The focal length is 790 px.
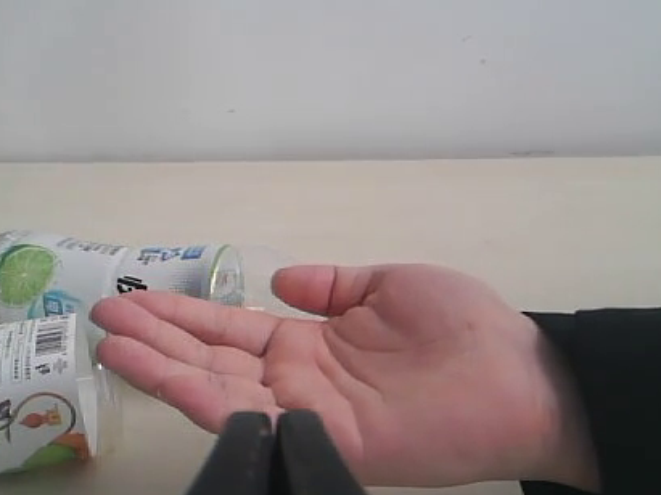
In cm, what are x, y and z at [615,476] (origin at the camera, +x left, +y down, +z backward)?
(-8.3, 6.7, -24.2)

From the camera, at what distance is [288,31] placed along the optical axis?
25.21 inches

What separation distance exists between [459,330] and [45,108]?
20.87 inches

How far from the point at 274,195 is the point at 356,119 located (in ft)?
0.36

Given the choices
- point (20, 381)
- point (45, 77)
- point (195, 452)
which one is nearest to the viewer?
point (20, 381)

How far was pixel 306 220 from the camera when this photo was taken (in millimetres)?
592

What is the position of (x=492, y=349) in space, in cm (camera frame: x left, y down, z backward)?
(-5.0, 3.2, -25.2)

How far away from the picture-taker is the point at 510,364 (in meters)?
0.25

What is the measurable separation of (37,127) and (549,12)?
1.434 feet

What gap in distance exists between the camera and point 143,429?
406 millimetres

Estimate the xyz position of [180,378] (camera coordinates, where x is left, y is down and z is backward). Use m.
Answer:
(0.048, 0.042, -0.249)

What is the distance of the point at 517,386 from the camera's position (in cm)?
24.7

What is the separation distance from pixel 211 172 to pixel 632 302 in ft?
1.13

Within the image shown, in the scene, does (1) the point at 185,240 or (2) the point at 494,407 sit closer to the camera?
(2) the point at 494,407

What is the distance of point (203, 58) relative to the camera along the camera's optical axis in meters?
0.65

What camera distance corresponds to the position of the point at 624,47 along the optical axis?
65.4 centimetres

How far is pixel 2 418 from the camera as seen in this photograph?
33.3 cm

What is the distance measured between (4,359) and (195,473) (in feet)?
0.35

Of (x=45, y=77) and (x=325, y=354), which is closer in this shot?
(x=325, y=354)

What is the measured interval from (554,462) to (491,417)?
2.5 cm

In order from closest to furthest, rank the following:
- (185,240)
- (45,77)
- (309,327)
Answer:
1. (309,327)
2. (185,240)
3. (45,77)

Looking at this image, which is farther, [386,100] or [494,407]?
[386,100]

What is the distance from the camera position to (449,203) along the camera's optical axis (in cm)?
61.3
